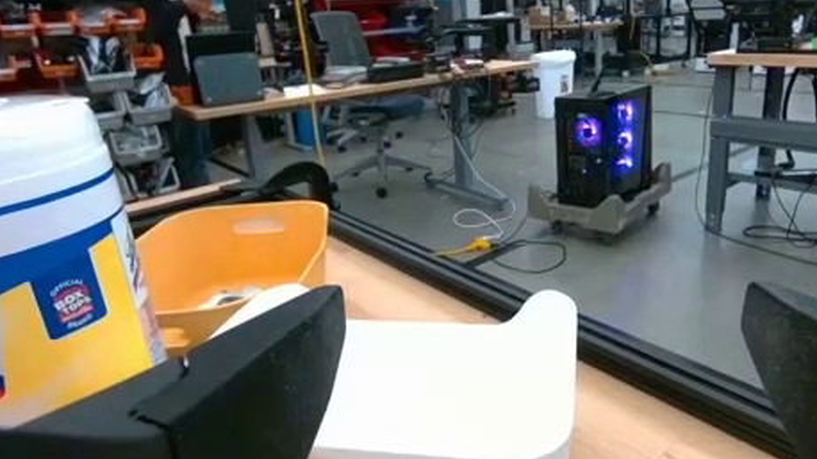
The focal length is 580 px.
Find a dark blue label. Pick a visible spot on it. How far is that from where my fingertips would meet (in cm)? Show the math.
Where the fingertips would meet: pixel (541, 304), depth ≈ 10.9 cm
Dark blue label: pixel (68, 293), depth ≈ 16.7 cm
Ahead = object depth - fingertip depth = 16.7 - 10.9 = 5.8 cm
Right of the fingertips ≈ -13.2 cm
Down from the fingertips ≈ 0.7 cm
Distance = sqrt(ahead^2 + right^2 + down^2) = sqrt(5.8^2 + (-13.2)^2 + 0.7^2) = 14.4 cm
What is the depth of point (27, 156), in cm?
15.9
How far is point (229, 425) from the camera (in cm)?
6.9
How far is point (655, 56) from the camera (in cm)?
467.9
